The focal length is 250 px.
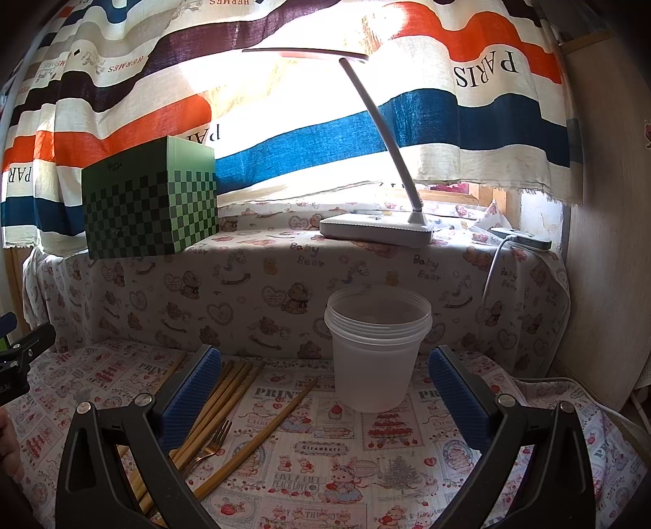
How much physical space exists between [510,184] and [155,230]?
1.345ft

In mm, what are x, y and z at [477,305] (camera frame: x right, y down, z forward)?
(193, 40, 274)

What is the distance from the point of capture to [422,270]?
0.860 feet

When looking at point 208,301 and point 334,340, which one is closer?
point 334,340

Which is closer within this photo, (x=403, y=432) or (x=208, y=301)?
(x=403, y=432)

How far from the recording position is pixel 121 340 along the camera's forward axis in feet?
0.967

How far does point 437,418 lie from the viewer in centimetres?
19.7

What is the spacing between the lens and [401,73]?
20.4 centimetres

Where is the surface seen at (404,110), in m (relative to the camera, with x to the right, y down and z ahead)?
(0.089, -0.184, 0.228)

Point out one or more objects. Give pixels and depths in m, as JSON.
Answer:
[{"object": "cup", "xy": [376, 350], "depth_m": 0.185}, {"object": "fork", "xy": [212, 446], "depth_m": 0.163}]

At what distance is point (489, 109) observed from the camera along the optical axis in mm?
219

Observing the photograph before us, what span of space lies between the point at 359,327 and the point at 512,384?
8.08 inches

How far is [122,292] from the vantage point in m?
0.275

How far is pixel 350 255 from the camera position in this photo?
262 mm

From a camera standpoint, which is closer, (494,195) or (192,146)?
(192,146)

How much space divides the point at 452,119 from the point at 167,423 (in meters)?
0.325

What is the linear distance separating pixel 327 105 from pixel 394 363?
341 mm

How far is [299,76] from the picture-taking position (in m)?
0.286
